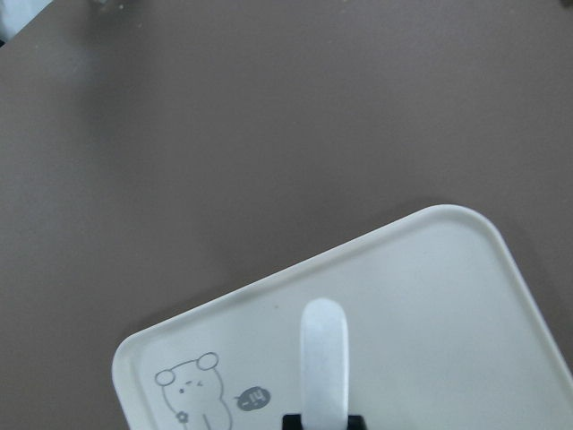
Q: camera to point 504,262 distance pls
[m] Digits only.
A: 0.261
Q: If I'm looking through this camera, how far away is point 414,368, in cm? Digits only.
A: 27.7
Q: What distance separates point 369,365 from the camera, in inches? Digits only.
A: 11.2
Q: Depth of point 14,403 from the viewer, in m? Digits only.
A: 0.375
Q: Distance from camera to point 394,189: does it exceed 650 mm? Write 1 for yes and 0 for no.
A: 0
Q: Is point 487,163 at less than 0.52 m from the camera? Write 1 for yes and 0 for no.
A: 1
